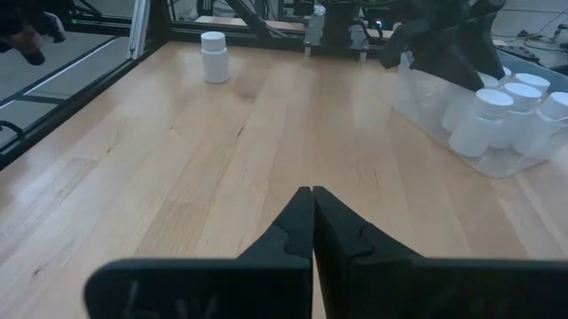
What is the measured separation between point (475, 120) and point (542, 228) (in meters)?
0.123

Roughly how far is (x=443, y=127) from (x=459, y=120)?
0.077ft

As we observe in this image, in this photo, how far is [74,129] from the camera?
35.8cm

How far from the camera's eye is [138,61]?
0.517 meters

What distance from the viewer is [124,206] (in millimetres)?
270

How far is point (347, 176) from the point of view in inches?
12.29

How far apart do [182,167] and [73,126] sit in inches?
6.75

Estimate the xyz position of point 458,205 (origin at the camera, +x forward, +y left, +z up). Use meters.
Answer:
(0.287, -0.175, -0.046)

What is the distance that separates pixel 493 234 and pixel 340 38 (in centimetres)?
43.0

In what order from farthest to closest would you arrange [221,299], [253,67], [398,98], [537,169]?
[253,67], [398,98], [537,169], [221,299]

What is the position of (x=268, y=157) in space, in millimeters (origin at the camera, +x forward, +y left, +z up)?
(332, 17, 2)

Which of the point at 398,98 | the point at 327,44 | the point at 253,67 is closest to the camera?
the point at 398,98

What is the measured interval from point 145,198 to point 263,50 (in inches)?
15.87

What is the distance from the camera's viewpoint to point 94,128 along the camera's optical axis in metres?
0.363

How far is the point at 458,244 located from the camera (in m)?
0.253

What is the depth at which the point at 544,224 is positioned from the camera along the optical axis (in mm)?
273

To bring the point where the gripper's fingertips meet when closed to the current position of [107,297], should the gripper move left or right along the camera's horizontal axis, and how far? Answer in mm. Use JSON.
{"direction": "left", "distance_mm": 32}

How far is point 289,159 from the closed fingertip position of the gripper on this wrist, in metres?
0.222

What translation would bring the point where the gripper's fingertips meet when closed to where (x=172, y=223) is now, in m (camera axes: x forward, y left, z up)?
(0.149, 0.109, -0.040)

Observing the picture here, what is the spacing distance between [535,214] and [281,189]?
0.250m

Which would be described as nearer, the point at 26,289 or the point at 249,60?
the point at 26,289

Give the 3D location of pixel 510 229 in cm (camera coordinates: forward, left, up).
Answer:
(26.7, -21.2, -6.6)

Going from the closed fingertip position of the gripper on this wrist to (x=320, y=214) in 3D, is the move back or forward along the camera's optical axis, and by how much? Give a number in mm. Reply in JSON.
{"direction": "back", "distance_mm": 25}

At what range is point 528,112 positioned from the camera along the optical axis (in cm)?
32.5

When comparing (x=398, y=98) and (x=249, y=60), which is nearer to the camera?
(x=398, y=98)

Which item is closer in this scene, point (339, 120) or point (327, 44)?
point (339, 120)

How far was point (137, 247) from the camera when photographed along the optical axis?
0.784 ft
